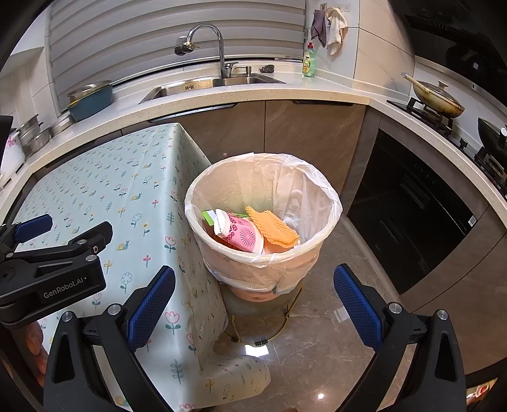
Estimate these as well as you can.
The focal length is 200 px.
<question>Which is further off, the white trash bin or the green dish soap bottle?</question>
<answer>the green dish soap bottle</answer>
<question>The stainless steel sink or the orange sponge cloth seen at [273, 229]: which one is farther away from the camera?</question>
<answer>the stainless steel sink</answer>
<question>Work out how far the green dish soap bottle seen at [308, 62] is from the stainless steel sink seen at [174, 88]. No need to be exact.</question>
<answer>about 29 inches</answer>
